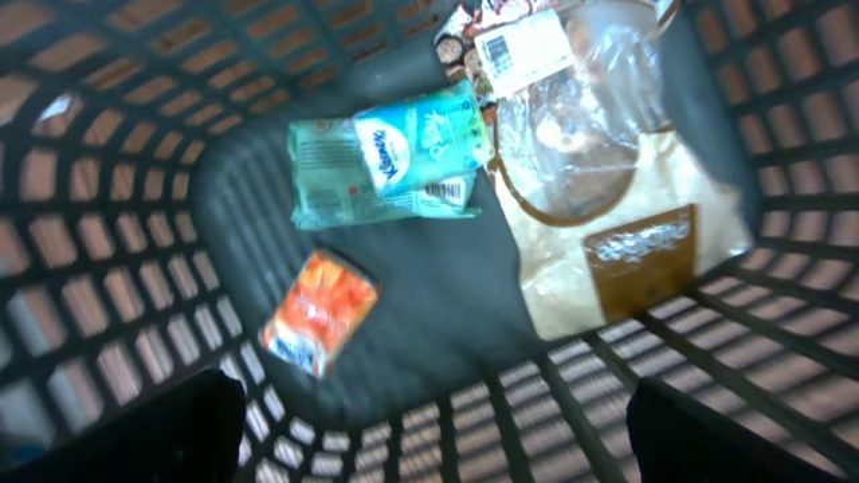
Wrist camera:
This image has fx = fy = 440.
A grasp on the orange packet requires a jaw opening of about 50 mm.
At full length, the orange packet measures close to 75 mm.
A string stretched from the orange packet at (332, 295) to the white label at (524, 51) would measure 196 mm.
